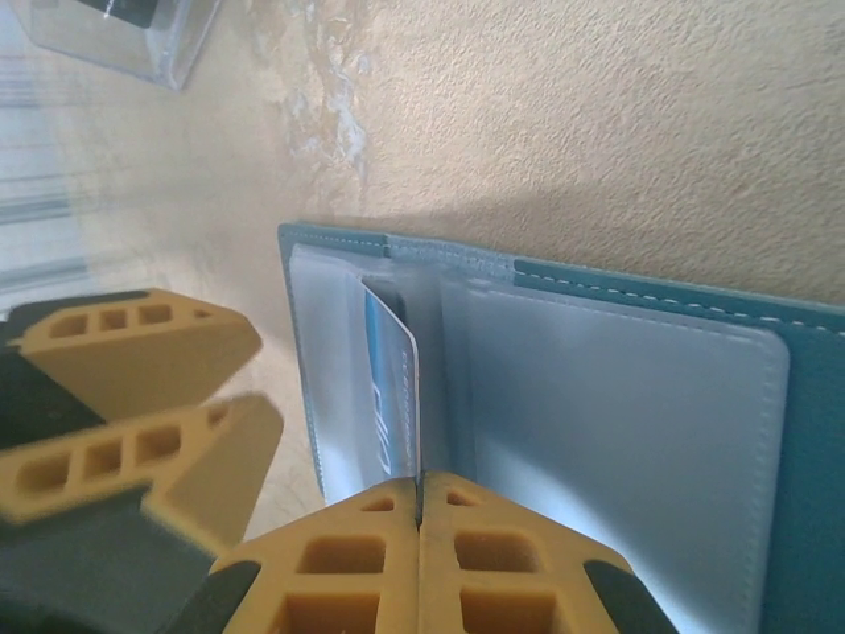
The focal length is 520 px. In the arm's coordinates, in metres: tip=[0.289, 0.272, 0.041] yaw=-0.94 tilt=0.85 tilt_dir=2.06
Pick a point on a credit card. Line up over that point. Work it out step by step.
Credit card: at (392, 383)
Spot straight below the gripper: (520, 442)
Error right in the image ≈ -0.030 m
Error up in the image ≈ 0.006 m
Image right, in the arm's axes = (cos(yaw), sin(yaw)) = (cos(-0.94), sin(-0.94)) = (0.590, -0.808)
Image up, in the arm's axes = (-sin(yaw), cos(yaw)) = (0.808, 0.590)
Move = error right × image right + error up × image up = -0.030 × (0.590, -0.808) + 0.006 × (0.808, 0.590) = (-0.013, 0.028) m
Target = tip + move = (0.289, 0.272) + (-0.013, 0.028) = (0.276, 0.300) m
Distance to move = √((-0.013)² + 0.028²) = 0.031 m
Lined up to begin with (within 0.02 m)? 0.031 ≥ 0.02, so no
